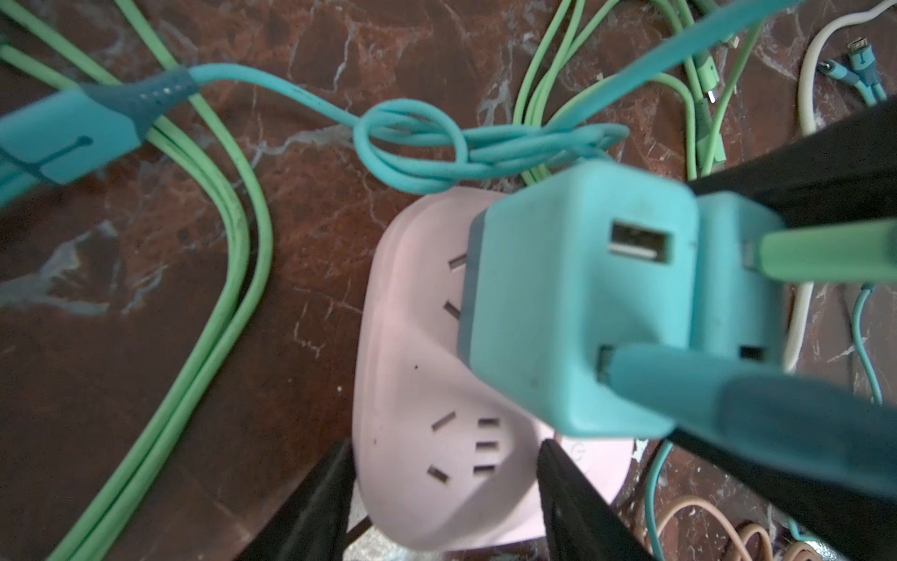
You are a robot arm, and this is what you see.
### Rotate the picture so its left edge becomes the top. Is the socket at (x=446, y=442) now below or above the teal plug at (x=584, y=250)?
above

### Splitting the photo down the middle, which half would be safe to throw away if the teal plug is needed, left or right?
left

### Suppose someone stood far beyond both objects, looking straight back toward the camera. Which would be nearer to them, the socket or the teal plug?
the socket

